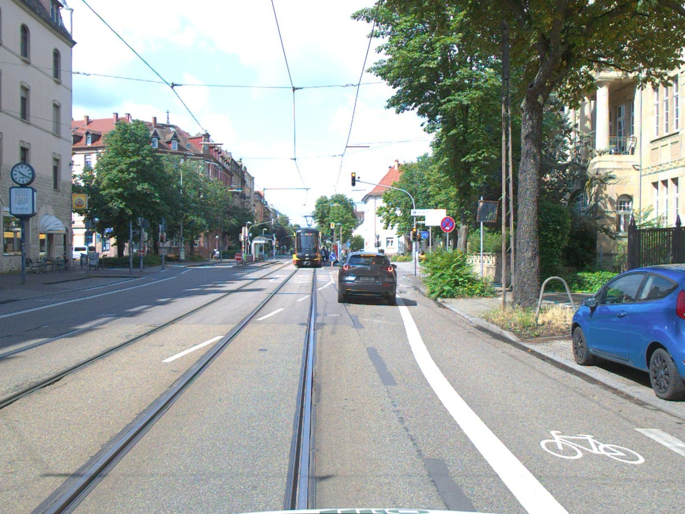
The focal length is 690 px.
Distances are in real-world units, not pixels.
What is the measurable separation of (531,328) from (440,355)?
3808 millimetres

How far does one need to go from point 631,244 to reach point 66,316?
15184 mm

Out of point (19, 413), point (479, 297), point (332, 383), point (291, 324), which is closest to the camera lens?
point (19, 413)

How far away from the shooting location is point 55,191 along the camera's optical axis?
4544 centimetres

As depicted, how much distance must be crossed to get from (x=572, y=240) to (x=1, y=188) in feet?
97.9

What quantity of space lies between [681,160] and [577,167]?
13.7 feet

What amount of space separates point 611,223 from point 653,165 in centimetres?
299

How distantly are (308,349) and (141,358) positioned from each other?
2591 millimetres

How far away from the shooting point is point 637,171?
31.7m

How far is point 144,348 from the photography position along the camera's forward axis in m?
10.9

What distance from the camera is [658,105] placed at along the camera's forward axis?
30.2 m

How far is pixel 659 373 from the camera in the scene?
26.5 feet

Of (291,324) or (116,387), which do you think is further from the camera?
(291,324)

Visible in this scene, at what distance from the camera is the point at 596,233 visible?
3158 cm

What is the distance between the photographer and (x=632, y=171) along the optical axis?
3167cm

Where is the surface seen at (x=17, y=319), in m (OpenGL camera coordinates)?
(-7.59, -1.38, -16.08)

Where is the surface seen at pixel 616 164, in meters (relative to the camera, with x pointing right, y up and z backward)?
(12.52, 4.04, -31.69)

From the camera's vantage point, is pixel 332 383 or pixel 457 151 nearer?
pixel 332 383

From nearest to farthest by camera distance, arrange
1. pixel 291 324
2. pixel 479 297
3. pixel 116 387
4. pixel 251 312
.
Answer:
1. pixel 116 387
2. pixel 291 324
3. pixel 251 312
4. pixel 479 297

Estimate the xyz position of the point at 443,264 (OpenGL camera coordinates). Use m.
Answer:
(3.64, -0.26, -24.95)

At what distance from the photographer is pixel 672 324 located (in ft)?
25.7

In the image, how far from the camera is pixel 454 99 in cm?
2225
